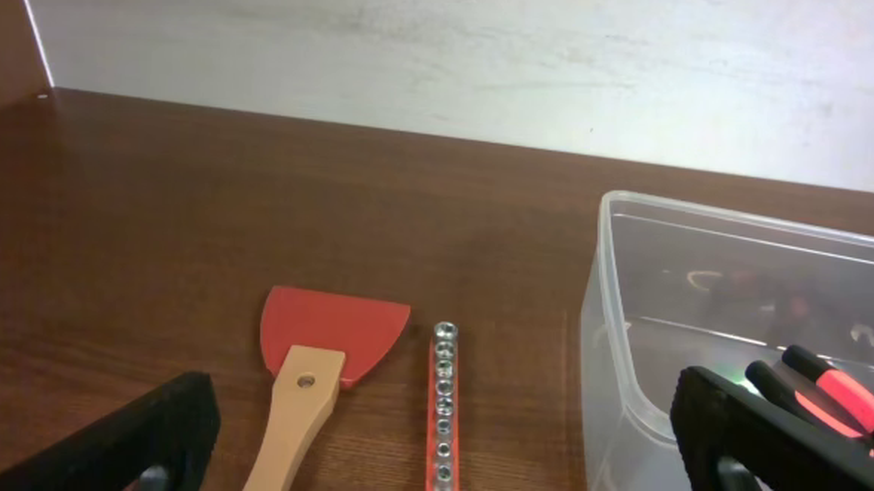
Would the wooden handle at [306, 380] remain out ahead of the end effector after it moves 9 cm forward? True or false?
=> True
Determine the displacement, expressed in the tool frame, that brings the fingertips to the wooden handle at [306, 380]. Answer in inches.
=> You'd move 3.2 in to the left, 5.1 in down and 5.4 in forward.
